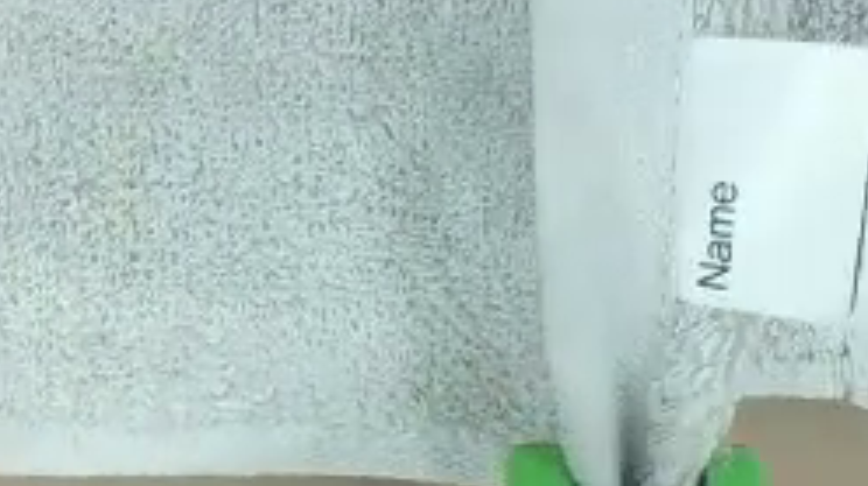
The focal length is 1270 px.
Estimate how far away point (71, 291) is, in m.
0.177
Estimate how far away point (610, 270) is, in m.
0.147
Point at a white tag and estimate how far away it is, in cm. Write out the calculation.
Pixel: (796, 131)
Edge pixels: (786, 316), (809, 44)
Apparent size = sqrt((809 - 786)**2 + (316 - 44)**2) = 273 px
Actual size ~ 3.6 cm
Depth = focal length * actual size / apparent size = 1270 * 3.6 / 273 = 16.7 cm
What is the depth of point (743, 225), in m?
0.159
